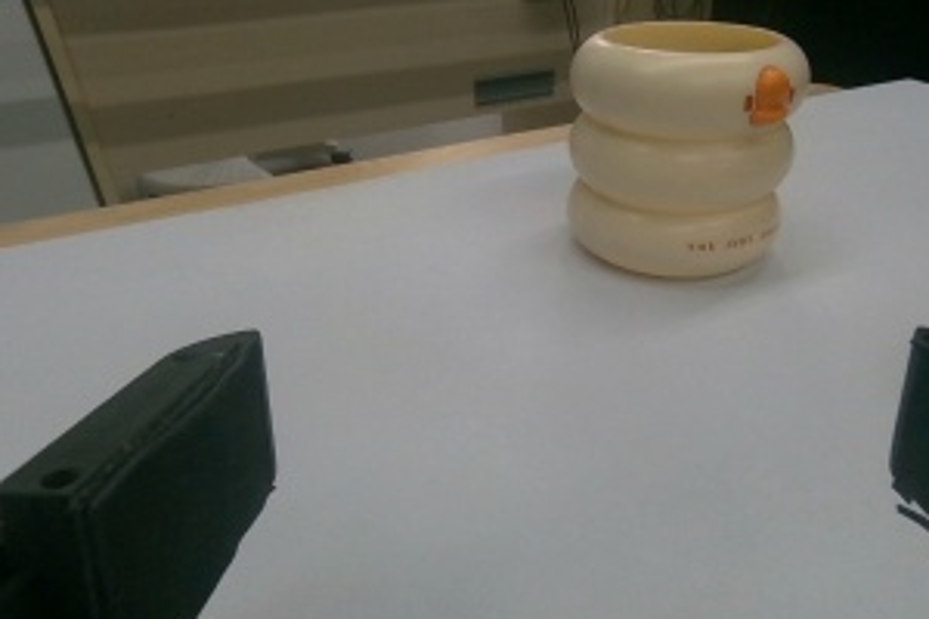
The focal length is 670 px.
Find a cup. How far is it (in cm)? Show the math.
Pixel: (689, 147)
Endpoints: (571, 145), (790, 154)
Size in pixels = sqrt((790 - 571)^2 + (154 - 145)^2) = 219 px
Physical size: about 9.6 cm
Distance from the camera = focal length * physical size / size in pixels = 670 * 9.6 / 219 = 29.4 cm
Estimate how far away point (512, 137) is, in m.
0.549
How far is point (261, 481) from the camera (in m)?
0.088
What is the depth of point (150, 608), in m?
0.065
